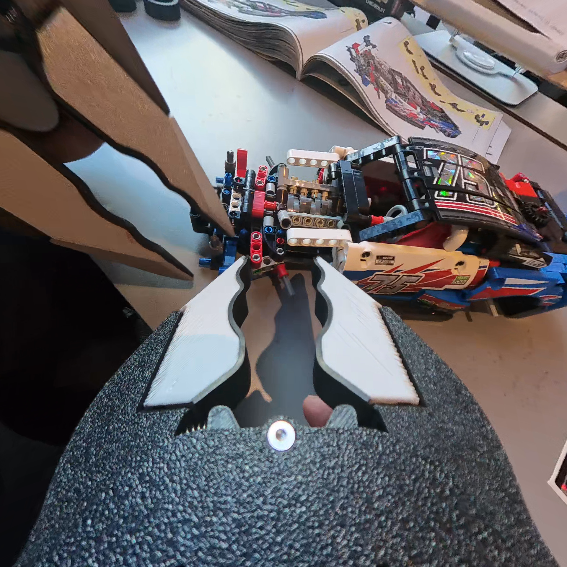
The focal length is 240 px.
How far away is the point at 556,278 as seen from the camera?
152 millimetres

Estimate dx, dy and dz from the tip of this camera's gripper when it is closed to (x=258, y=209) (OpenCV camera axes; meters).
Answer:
(-0.016, -0.035, 0.004)

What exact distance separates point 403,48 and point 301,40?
6.40 inches

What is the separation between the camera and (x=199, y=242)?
0.574 ft

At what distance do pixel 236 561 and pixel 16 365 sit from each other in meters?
0.349

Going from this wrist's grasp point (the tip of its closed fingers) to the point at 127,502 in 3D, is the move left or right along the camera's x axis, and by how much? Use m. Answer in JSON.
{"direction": "left", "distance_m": 0.027}

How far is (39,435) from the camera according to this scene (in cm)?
21.5

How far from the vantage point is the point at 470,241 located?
0.149 metres

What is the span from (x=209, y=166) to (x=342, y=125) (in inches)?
6.82

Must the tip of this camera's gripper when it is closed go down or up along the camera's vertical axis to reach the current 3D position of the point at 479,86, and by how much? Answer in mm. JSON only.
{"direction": "up", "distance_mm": 321}

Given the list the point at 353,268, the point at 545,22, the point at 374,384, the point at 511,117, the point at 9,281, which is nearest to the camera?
the point at 374,384

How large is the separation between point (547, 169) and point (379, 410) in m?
0.475

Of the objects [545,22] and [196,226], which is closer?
[196,226]

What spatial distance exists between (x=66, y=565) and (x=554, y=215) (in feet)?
0.978

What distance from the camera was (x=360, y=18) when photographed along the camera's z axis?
0.355 m

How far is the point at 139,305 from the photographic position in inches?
5.81

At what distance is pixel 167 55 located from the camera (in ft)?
0.891

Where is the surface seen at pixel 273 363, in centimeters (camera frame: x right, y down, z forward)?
(-0.7, 5.0, 14.8)

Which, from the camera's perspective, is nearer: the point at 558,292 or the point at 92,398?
the point at 558,292

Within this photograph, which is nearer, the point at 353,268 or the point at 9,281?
the point at 353,268

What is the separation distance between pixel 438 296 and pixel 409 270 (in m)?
0.036

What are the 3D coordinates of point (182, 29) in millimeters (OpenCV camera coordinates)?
(-128, -325, 304)

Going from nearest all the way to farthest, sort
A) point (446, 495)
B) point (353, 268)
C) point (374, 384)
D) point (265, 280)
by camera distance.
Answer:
point (446, 495)
point (374, 384)
point (353, 268)
point (265, 280)

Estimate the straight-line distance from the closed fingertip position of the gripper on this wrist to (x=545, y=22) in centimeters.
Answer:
50.1

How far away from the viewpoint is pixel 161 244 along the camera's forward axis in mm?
168

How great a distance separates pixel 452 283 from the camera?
156 millimetres

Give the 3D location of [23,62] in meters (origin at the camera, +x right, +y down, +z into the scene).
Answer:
(-0.096, -0.082, 0.088)
